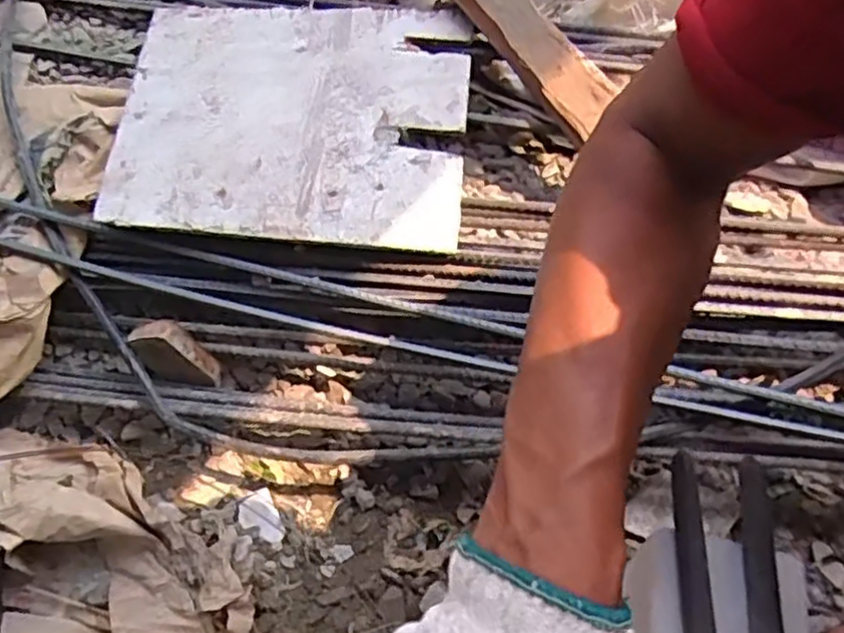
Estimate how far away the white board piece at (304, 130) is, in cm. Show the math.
Opposite edges: (126, 101), (465, 130)
Real span ≈ 29.7 cm
Span in the image = √((465 - 126)² + (130 - 101)²) = 340 px
Focal length ≈ 730 px
Distance from the camera = focal length · real span / span in the image = 730 · 29.7 / 340 = 63.8 cm
